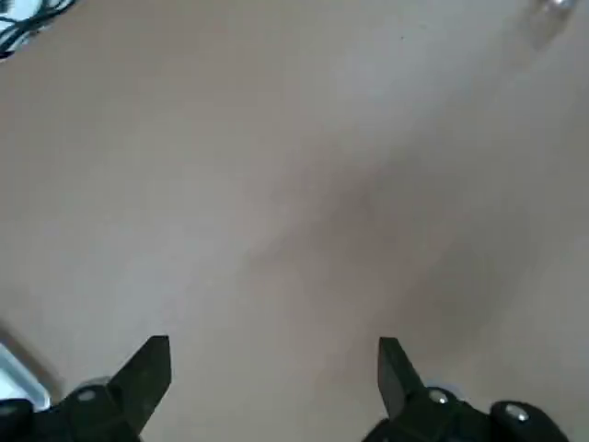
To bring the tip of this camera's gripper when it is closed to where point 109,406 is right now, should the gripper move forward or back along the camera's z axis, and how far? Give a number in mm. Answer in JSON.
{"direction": "back", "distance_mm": 64}

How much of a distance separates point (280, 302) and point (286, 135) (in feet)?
0.741

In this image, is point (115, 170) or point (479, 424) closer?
point (479, 424)

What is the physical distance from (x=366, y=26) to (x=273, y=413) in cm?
54.9

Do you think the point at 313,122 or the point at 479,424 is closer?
the point at 479,424

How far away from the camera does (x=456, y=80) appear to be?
0.504 meters

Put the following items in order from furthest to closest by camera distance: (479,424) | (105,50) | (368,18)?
(368,18), (105,50), (479,424)

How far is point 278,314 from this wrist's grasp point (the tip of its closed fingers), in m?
0.335

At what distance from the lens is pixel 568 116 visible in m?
0.518

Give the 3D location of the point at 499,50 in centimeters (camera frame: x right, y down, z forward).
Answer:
(29.0, -25.1, 50.5)

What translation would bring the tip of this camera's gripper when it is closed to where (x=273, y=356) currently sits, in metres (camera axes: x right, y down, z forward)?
(-0.022, 0.127, 0.328)

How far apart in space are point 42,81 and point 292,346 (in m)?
0.472

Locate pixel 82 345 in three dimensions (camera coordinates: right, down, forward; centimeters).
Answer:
(-27.6, 15.5, 45.8)

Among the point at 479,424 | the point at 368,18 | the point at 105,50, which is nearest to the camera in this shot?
the point at 479,424

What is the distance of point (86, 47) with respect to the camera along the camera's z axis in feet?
1.494

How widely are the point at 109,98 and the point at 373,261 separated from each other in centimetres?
41.2

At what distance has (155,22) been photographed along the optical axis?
1.520ft

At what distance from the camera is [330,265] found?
1.613ft

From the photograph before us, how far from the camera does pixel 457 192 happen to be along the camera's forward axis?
1.667ft

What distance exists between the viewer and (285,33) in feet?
1.581

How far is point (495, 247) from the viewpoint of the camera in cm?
51.3

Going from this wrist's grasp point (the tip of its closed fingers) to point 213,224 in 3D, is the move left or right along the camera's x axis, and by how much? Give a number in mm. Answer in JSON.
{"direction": "left", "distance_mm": 101}

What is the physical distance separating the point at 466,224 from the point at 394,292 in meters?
0.143

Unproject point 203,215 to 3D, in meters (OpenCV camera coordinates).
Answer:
(-0.122, -0.014, 0.474)

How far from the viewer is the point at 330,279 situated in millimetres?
492

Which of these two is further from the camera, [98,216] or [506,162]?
[506,162]

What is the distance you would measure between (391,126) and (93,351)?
49.9 cm
